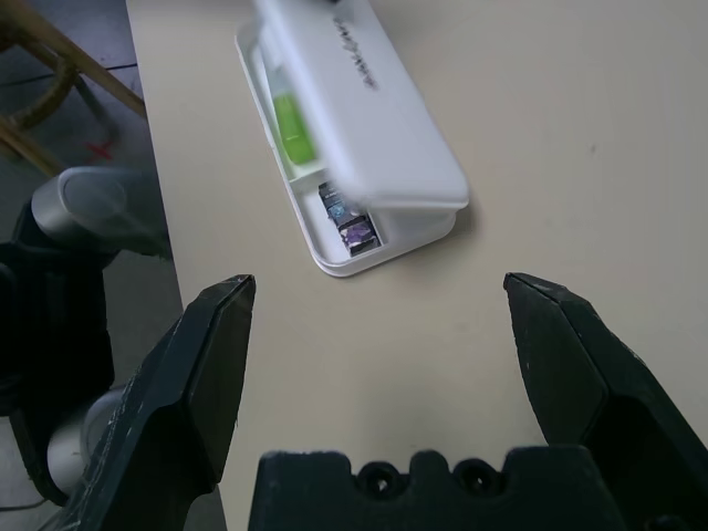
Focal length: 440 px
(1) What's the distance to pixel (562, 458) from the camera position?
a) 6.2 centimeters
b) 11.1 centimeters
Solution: a) 6.2 centimeters
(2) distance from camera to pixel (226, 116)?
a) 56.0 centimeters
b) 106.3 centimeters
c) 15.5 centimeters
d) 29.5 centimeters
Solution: d) 29.5 centimeters
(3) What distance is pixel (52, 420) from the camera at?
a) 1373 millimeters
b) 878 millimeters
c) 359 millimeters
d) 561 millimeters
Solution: c) 359 millimeters
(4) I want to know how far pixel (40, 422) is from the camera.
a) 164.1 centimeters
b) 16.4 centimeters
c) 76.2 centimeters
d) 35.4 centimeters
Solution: d) 35.4 centimeters
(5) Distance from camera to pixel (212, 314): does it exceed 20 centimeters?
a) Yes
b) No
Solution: b) No
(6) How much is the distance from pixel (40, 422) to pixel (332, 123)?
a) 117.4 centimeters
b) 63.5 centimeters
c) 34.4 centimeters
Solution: c) 34.4 centimeters
